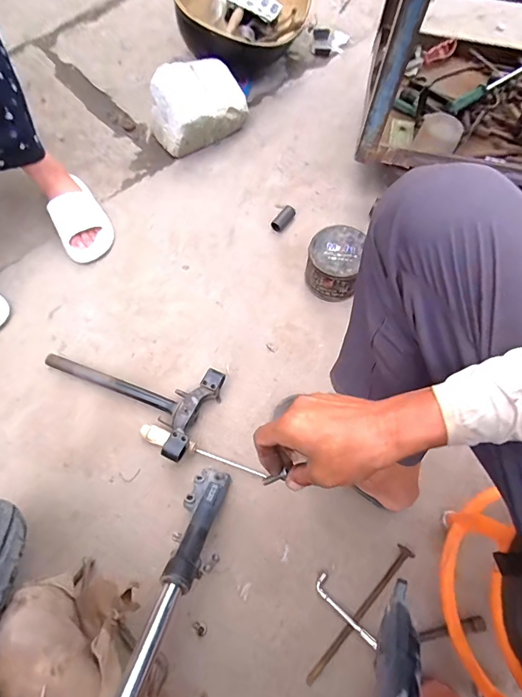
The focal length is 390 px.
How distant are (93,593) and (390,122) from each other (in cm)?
104.6

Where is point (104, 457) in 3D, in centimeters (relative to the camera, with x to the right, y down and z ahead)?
(-29.0, 20.2, 72.3)

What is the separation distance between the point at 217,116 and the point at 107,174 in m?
0.308

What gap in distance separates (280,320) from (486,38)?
1.120 metres

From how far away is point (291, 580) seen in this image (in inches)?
25.58

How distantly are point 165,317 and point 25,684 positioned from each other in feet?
1.947

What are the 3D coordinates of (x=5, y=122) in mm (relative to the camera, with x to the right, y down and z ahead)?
(-464, -410, 709)

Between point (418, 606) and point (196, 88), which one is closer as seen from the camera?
point (418, 606)

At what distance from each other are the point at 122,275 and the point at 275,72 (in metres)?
0.729

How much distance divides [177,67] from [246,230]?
0.424 meters

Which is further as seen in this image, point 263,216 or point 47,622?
point 263,216

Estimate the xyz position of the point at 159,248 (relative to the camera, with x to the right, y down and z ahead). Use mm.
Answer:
(-231, -227, 888)

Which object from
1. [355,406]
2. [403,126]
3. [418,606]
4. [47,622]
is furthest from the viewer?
[403,126]

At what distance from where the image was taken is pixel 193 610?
2.093 feet

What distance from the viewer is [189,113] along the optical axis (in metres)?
0.896

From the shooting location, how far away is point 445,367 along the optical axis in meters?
0.360

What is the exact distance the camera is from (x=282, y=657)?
0.615 m

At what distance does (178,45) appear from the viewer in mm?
1102

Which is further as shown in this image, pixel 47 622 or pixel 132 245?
pixel 132 245

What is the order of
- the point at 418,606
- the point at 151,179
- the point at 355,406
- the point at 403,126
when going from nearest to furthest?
the point at 355,406 → the point at 418,606 → the point at 403,126 → the point at 151,179

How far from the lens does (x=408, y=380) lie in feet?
1.420

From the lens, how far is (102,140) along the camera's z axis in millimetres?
1006

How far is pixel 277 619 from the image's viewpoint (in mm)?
632
